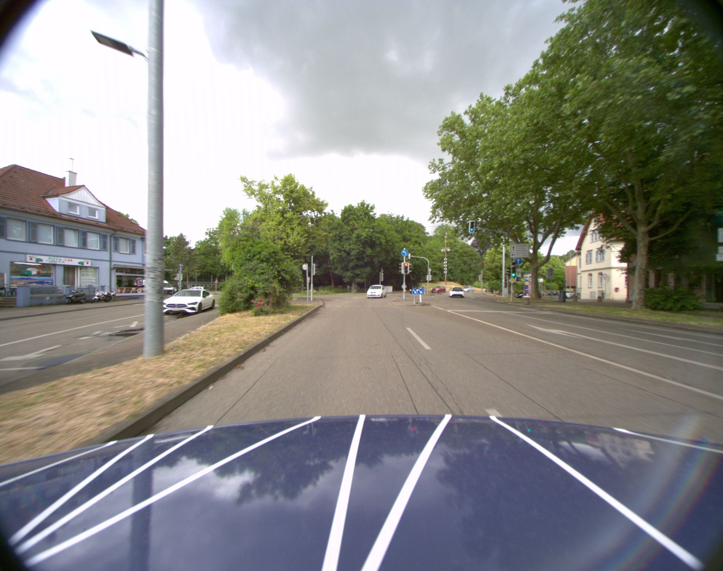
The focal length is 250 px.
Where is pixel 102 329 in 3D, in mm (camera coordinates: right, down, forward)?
(-10476, 1653, 10214)

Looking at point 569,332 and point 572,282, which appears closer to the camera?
point 569,332

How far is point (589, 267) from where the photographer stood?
3933 centimetres

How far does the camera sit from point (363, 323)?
35.4 ft

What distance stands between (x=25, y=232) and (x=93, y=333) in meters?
21.0

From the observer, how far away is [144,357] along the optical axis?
581 cm

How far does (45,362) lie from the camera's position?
6.01m

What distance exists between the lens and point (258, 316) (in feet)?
35.7

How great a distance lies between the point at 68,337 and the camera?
8707 mm

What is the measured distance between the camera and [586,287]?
132 feet

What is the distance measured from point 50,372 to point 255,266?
280 inches

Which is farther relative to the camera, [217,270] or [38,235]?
[217,270]

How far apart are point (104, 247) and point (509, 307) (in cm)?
3742

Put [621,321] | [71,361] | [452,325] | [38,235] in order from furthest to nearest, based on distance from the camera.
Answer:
[38,235] → [621,321] → [452,325] → [71,361]

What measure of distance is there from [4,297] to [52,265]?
424 centimetres

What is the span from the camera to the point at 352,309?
16.5 meters

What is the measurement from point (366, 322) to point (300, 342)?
4.09 m

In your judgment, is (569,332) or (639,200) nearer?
(569,332)

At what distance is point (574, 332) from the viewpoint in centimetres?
852

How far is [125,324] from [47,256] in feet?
61.4

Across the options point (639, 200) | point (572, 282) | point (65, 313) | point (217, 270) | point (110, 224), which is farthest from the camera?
point (217, 270)

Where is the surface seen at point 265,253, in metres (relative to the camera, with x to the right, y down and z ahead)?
(-4.52, -1.64, 11.80)

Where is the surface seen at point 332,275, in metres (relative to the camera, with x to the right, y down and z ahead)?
(-8.75, -3.67, 72.65)
